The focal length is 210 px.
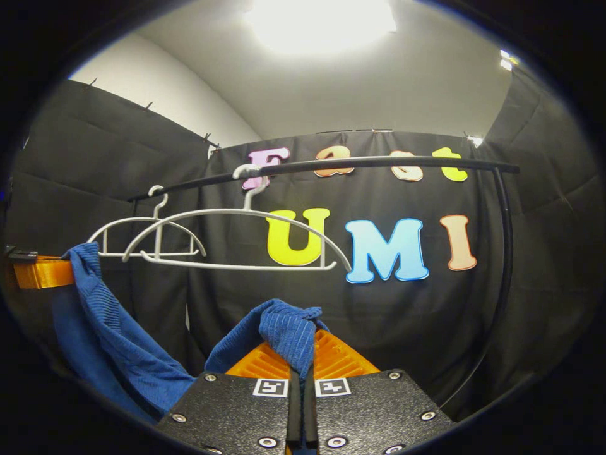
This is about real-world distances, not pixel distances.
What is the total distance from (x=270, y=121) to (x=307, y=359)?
2.918 meters

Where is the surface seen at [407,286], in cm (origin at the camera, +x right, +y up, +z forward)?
(45.0, -28.5, 75.1)

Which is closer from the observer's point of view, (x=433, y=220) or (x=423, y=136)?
(x=433, y=220)

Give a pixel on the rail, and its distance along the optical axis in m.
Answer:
(339, 163), 0.298 m

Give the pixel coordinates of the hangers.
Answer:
[231, 237]

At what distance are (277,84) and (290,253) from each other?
2.053 meters

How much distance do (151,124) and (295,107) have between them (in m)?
1.805

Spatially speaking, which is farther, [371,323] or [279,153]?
[279,153]

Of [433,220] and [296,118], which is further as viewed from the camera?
[296,118]

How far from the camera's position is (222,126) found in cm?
182.1

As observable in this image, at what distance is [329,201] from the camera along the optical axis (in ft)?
3.358

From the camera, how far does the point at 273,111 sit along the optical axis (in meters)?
2.179

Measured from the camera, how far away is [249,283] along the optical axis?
0.910 metres

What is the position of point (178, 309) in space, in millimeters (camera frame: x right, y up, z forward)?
(-691, -511, 881)

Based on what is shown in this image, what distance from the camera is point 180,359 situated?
730 mm

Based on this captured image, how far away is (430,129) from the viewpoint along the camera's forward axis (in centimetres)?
212.2

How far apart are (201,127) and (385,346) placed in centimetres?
224.6

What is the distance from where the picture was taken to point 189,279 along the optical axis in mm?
990

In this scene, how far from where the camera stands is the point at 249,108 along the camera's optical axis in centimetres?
207.4
